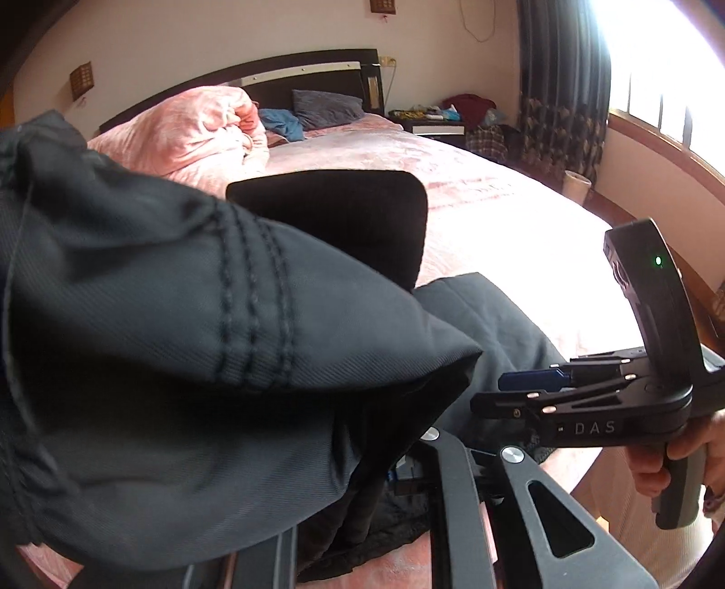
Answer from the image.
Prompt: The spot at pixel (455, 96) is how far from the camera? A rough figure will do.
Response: 163 cm

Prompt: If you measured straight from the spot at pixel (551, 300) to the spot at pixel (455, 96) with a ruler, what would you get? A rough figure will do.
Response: 216 cm

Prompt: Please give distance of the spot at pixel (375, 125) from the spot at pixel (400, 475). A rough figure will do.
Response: 166 cm

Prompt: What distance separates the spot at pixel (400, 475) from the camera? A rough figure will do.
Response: 7 cm

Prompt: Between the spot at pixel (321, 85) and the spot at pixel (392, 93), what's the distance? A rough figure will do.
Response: 54 cm

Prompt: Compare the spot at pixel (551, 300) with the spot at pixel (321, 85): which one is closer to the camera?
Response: the spot at pixel (551, 300)

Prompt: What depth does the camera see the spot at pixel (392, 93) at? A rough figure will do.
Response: 155 cm

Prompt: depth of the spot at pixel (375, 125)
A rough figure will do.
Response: 133 cm

